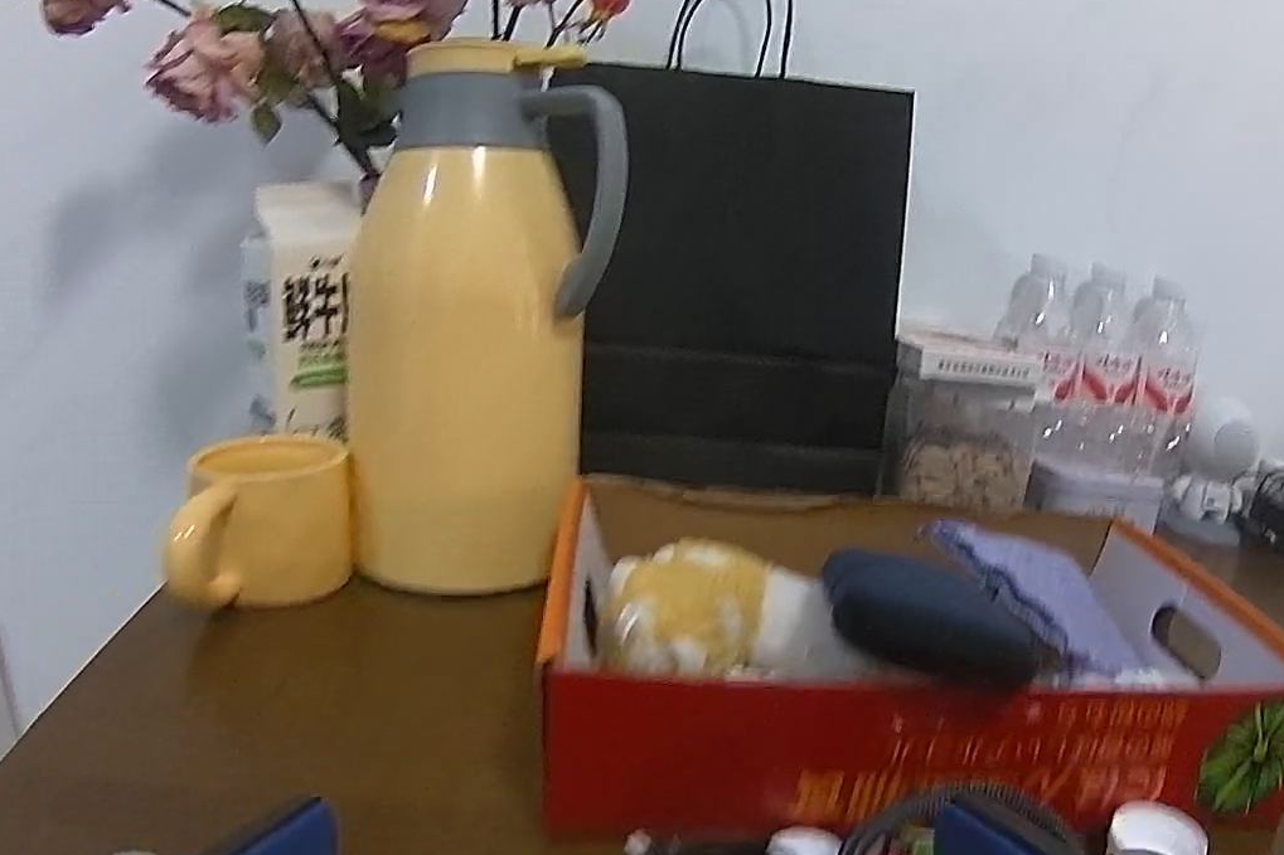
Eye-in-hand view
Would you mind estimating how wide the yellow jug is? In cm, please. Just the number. 13.3
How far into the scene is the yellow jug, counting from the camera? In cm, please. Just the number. 47.5
